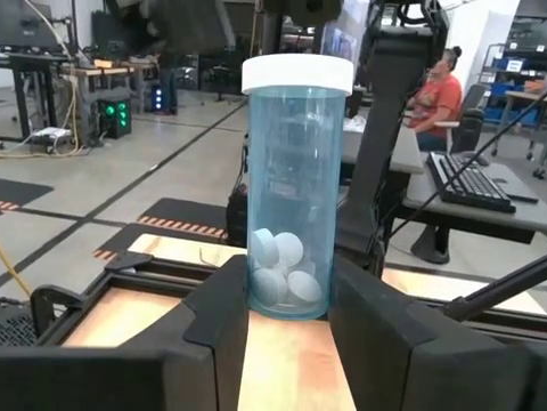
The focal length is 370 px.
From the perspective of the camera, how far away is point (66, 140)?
3907 mm

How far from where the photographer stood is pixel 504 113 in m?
4.893

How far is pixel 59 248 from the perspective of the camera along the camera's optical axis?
7.040 feet

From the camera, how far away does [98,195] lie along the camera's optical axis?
113.44 inches

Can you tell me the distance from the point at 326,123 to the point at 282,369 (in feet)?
1.417

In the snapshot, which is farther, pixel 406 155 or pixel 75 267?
pixel 75 267

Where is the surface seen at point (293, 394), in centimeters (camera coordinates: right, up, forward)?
(2.3, -21.9, 42.6)

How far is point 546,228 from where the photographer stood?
83.0 cm

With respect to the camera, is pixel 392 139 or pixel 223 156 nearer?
pixel 392 139

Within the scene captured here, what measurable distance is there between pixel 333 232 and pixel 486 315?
0.599 m

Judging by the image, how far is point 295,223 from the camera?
0.303 ft

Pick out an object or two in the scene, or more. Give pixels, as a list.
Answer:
- sixth clear bottle (294, 195)

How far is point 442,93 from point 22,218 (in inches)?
118.61

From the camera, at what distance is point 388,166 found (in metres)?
0.508

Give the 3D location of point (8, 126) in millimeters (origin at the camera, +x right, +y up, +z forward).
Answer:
(-3271, 978, 4357)

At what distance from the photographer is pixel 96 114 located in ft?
13.863

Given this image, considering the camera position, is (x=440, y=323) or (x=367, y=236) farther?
(x=367, y=236)

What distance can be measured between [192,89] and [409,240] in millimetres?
4890
